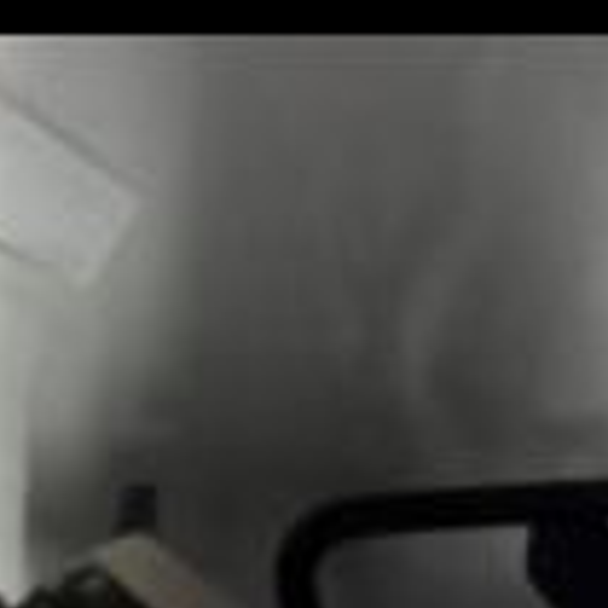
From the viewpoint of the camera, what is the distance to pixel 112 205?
16.5 centimetres

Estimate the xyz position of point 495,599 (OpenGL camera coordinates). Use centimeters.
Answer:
(4.9, -7.7, -18.1)

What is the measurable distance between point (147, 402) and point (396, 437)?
0.206ft

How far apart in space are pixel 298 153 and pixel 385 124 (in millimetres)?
22

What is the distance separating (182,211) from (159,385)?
1.66 inches

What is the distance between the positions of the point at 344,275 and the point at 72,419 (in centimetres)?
7.5

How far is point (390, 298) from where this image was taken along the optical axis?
17.8 centimetres

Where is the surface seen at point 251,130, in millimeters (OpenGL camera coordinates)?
(-13, 41, -173)

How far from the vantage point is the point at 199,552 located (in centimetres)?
16.9

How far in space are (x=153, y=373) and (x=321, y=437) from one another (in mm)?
45

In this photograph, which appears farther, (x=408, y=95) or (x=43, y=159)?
(x=408, y=95)

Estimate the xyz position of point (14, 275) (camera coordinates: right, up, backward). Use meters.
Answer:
(-0.069, 0.007, -0.163)

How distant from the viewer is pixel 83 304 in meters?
0.17

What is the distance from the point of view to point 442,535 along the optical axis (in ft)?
0.59

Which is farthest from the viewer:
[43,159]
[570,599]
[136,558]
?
[43,159]

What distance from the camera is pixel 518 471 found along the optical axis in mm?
183

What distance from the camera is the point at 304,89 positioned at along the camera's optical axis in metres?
0.17

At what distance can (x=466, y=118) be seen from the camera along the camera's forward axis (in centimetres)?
18.1

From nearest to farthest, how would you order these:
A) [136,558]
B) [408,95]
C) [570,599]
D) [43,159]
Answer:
[136,558]
[570,599]
[43,159]
[408,95]

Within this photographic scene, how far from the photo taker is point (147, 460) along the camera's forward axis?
0.17 metres

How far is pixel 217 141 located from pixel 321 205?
29 mm

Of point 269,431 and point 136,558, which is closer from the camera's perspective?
point 136,558

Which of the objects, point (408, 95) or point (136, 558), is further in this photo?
point (408, 95)
